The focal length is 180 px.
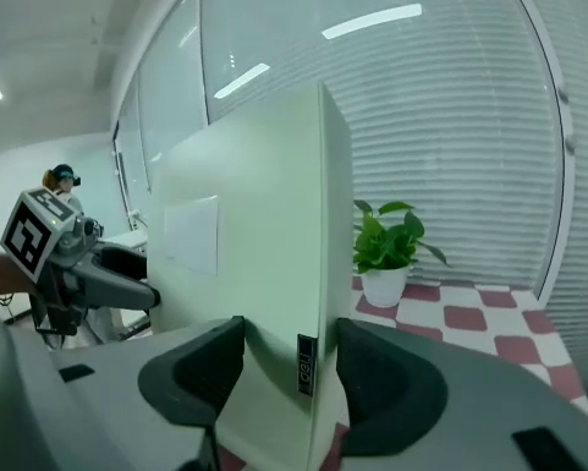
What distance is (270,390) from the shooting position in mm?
99

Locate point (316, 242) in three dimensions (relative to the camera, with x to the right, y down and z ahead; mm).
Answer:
(11, 4, 90)

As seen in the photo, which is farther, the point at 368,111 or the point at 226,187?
the point at 368,111

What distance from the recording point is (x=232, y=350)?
87 mm

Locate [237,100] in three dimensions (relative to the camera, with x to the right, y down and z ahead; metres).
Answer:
(-0.205, -0.496, 0.569)

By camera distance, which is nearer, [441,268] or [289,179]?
[289,179]

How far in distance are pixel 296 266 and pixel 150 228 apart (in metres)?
0.158

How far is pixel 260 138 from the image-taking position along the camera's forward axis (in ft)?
0.335

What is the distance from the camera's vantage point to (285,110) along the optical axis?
3.81 inches

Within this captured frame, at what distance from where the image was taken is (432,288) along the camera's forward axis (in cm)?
37.5

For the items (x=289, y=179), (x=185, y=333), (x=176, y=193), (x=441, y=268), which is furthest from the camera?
(x=441, y=268)

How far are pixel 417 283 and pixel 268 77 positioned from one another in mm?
740

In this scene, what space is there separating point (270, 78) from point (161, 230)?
600 mm

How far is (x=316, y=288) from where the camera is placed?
0.089 m

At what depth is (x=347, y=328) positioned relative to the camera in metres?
0.087

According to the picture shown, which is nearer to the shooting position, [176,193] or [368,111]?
[176,193]

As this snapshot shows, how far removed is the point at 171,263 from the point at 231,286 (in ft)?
0.229

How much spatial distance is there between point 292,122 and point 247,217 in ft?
0.200

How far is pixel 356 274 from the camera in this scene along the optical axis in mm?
510

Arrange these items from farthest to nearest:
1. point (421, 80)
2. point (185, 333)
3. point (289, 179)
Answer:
point (421, 80) → point (289, 179) → point (185, 333)

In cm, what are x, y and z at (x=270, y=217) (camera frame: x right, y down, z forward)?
(-1.3, -1.0, 9.9)

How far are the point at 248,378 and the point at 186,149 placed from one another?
0.179 meters

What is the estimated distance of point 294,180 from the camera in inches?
3.73
